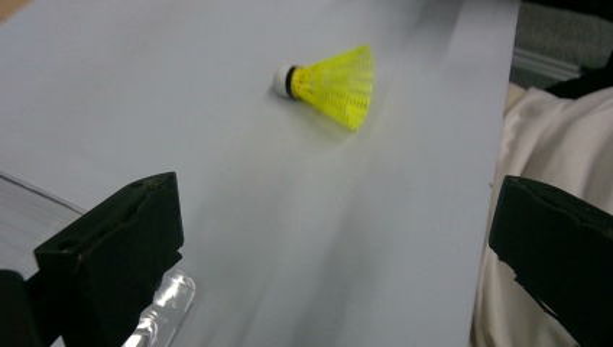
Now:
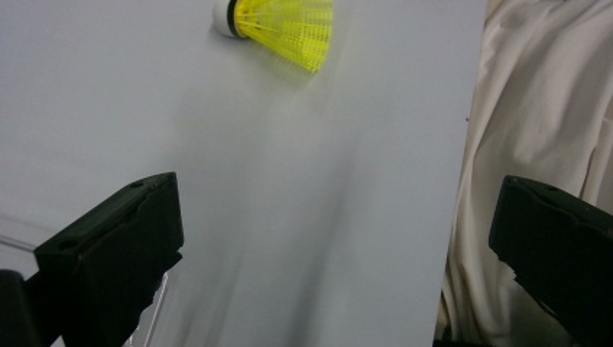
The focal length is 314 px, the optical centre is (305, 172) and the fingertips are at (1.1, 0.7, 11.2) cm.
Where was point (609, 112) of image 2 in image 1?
out of view
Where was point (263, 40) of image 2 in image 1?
[313, 100]
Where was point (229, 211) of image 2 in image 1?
[260, 238]
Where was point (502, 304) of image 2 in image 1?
out of view
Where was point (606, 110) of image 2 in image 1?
out of view
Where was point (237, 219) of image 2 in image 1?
[268, 246]
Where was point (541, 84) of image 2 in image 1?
[560, 161]
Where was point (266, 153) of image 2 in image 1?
[301, 193]
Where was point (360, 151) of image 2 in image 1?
[387, 201]
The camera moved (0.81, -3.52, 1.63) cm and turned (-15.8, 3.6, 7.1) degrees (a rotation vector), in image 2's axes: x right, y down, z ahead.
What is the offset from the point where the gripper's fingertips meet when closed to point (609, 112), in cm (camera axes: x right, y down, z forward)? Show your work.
In image 1: out of view, so can't triangulate
Depth ≈ 19.3 cm
Right of the camera ≈ 18.9 cm
Down from the camera ≈ -3.8 cm
Offset = (right, down, depth) - fingertips = (18.9, -3.8, 19.3) - (1.1, 0.7, 11.2) = (17.8, -4.5, 8.1) cm
Is that point where the fingertips would close? no
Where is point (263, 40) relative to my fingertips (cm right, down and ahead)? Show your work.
In image 1: (313, 100)
Lens distortion: small
Corrected for the turn = (313, 100) rotated by (15.8, -3.6, -7.1) degrees = (277, 1)
Disparity in y = 1 - 40 = -39 px
Pixels from centre = 1 - 172 = -171 px
Depth = (focal length * move down - pixels from centre * move ahead) / disparity = (314 * (-3.52) - (-171) * 1.63) / (-39) = (-1105.28 - (-278.73)) / (-39) = -826.55 / (-39) = 21.2 cm
Right of the camera = (x - centre x) * depth / focal length = (263 - 305) * 21.2 / 314 = -2.8 cm
Down from the camera = (y - centre y) * depth / focal length = (40 - 172) * 21.2 / 314 = -8.9 cm
Offset = (right, down, depth) - fingertips = (-2.8, -8.9, 21.2) - (1.1, 0.7, 11.2) = (-3.9, -9.6, 10.0) cm
Is that point where the fingertips would close? no
